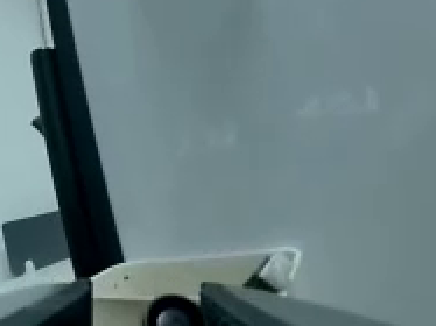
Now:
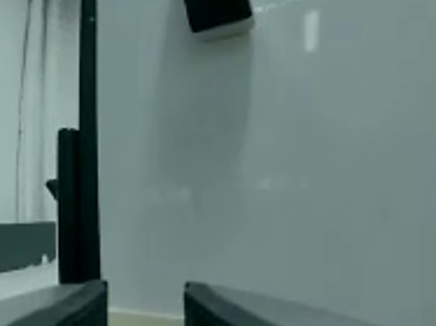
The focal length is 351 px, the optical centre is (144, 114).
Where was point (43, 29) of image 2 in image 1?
hidden
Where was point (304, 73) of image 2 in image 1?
out of view
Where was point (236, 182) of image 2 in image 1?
[259, 47]
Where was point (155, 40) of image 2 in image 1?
out of view
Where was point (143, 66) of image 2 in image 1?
out of view
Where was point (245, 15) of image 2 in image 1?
out of view
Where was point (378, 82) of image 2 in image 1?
out of view
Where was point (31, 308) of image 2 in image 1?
on the gripper
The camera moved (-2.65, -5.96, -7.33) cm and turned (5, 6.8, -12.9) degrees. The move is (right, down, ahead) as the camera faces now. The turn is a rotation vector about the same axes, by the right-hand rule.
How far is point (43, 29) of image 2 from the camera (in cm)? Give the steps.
In image 1: hidden, so can't triangulate
Estimated depth ≈ 247.0 cm
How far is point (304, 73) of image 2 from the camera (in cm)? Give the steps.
In image 1: out of view, so can't triangulate
Estimated depth ≈ 25.6 cm
